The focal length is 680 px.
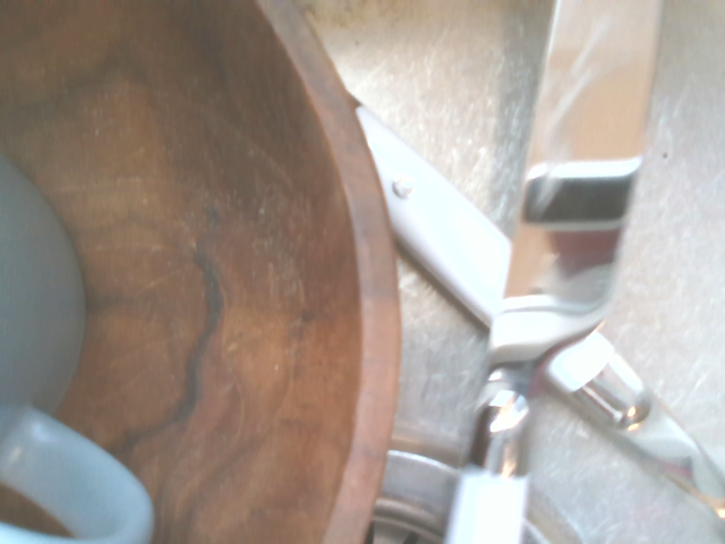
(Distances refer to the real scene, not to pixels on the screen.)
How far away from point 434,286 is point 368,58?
56 mm

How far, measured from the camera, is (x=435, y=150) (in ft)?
0.52

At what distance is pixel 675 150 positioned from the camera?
0.16 meters

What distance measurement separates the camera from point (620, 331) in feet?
0.51

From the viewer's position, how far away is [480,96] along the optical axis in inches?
6.31

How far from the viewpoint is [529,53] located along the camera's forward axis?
160 mm

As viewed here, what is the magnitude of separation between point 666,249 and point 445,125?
2.25 inches

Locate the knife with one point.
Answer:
[579,171]

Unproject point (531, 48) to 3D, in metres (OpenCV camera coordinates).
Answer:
(0.039, -0.050, 0.160)

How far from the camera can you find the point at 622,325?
155 mm

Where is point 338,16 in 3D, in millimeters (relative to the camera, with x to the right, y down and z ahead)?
(-6, -58, 162)

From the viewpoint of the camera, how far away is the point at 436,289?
157 millimetres

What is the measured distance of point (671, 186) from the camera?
157 millimetres

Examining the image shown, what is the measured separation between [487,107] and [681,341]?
68mm

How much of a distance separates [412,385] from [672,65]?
0.09 meters
